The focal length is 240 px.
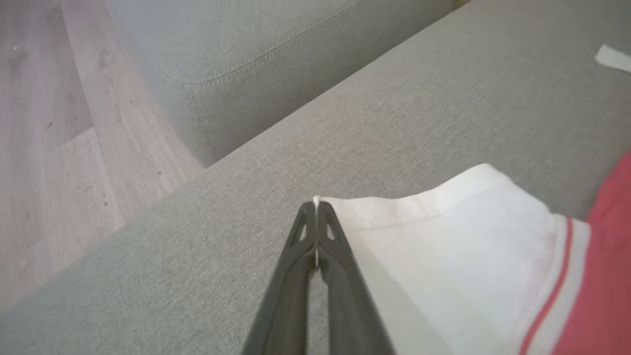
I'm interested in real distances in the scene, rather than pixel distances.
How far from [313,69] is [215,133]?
0.17 meters

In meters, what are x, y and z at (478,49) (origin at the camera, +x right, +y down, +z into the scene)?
(0.152, -0.128, 0.217)

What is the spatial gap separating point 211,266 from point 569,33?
0.37m

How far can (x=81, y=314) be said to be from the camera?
0.15 m

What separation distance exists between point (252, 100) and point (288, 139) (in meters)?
0.16

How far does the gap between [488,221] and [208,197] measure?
189mm

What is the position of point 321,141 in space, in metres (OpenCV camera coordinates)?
(0.005, -0.036, 0.191)

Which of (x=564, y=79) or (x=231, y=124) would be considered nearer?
(x=564, y=79)

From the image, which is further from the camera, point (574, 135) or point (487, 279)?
point (574, 135)

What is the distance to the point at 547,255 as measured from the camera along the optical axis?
0.12 meters

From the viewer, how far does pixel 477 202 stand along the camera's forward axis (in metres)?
0.14

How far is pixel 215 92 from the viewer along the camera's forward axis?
1.016 ft

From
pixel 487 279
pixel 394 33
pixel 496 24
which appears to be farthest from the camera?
pixel 394 33

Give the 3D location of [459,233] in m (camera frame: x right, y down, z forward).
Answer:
(0.082, 0.026, 0.135)

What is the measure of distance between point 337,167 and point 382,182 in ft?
0.11

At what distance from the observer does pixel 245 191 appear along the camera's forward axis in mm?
180

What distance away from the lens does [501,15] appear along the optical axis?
244mm

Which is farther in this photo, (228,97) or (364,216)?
(228,97)

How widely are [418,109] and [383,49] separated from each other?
270 mm

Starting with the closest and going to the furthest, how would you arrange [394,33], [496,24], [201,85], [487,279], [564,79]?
1. [487,279]
2. [564,79]
3. [496,24]
4. [201,85]
5. [394,33]

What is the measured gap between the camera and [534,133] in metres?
0.16

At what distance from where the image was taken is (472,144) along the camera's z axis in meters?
0.17

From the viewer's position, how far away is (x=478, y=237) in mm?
131
